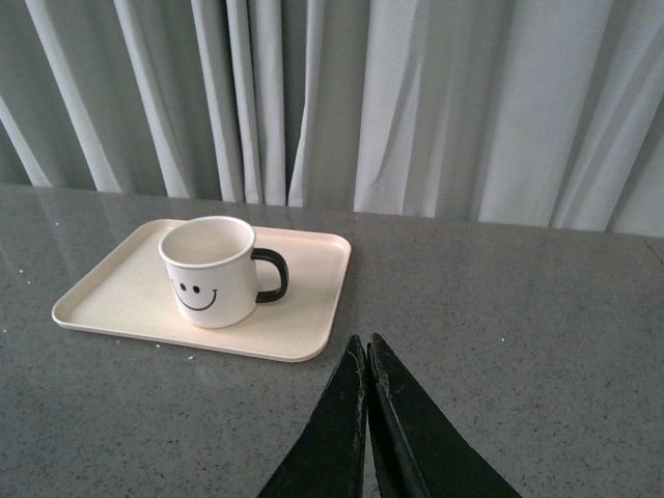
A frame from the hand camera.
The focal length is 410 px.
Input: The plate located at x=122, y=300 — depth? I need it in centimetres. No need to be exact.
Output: 48
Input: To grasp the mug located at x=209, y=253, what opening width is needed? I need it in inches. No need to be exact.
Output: 4
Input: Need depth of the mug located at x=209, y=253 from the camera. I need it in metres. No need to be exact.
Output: 0.47
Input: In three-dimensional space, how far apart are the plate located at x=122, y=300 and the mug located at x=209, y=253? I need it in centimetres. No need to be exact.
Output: 12
